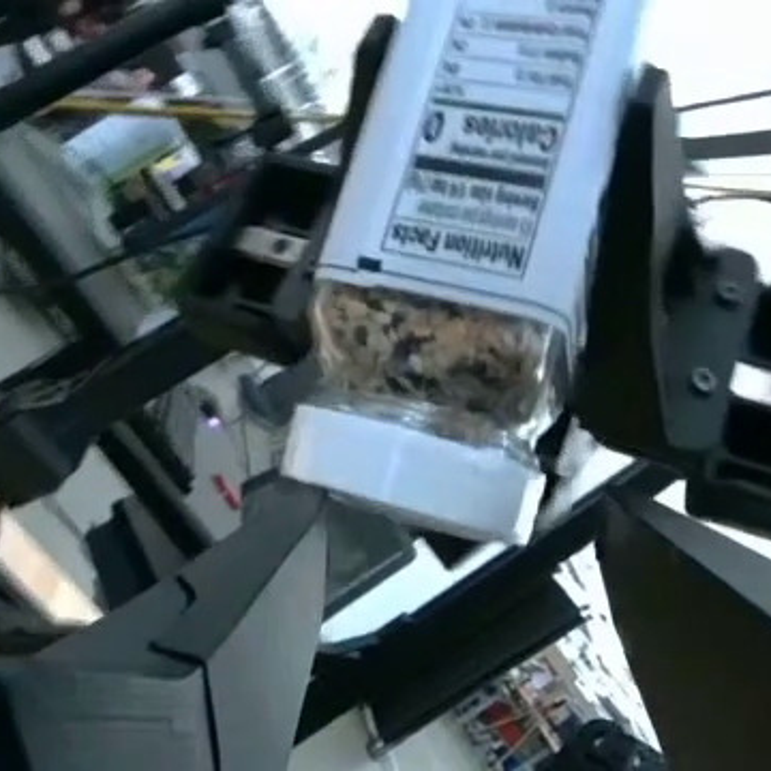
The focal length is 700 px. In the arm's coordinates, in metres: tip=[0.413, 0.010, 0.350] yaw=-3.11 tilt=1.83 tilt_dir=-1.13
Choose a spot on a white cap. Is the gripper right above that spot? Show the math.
White cap: pixel (412, 476)
Spot straight below the gripper: (470, 513)
Gap right in the image: about -0.010 m
Gap up in the image: about 0.000 m
Image right, in the arm's axes = (cos(yaw), sin(yaw)) = (cos(-3.11), sin(-3.11)) = (-1.000, -0.032)
Image up, in the arm's axes = (-sin(yaw), cos(yaw)) = (0.032, -1.000)
Move = gap right * image right + gap up * image up = -0.010 * (-1.000, -0.032) + 0.000 * (0.032, -1.000) = (0.010, 0.000) m
Target = tip + move = (0.413, 0.010) + (0.010, 0.000) = (0.423, 0.010) m
Length of the move = sqrt(0.010^2 + 0.000^2) = 0.010 m
Lined up (within 0.02 m)? 0.010 < 0.02, so yes
